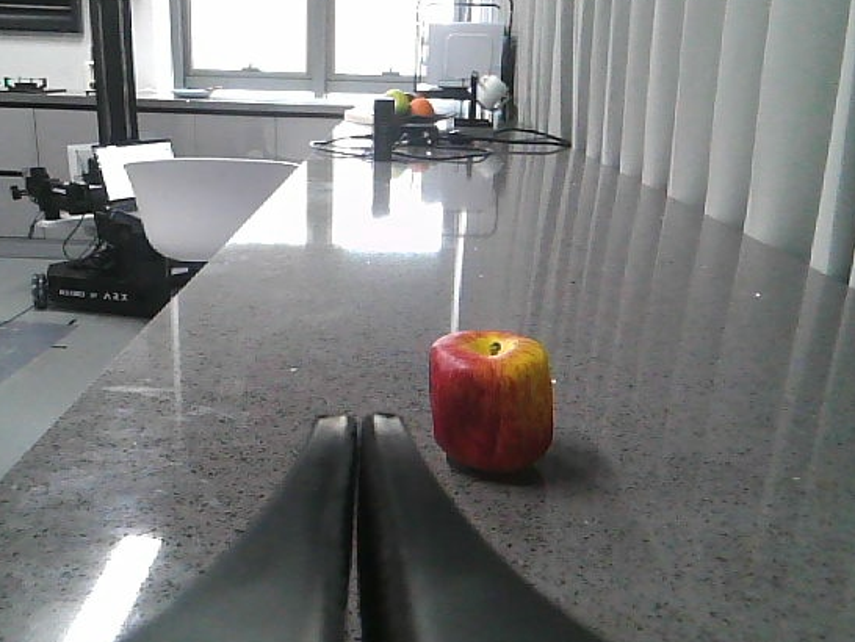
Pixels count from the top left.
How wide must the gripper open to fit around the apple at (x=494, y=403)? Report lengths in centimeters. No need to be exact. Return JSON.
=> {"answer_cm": 6}
